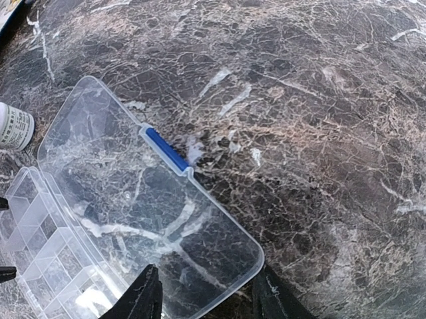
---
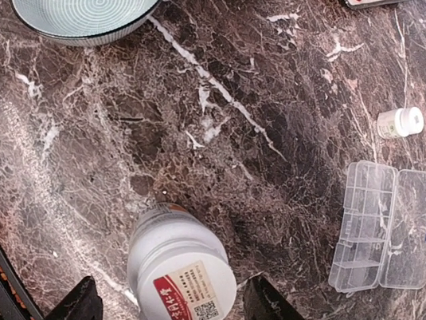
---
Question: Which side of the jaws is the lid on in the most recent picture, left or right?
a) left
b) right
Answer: b

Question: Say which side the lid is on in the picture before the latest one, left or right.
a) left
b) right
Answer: a

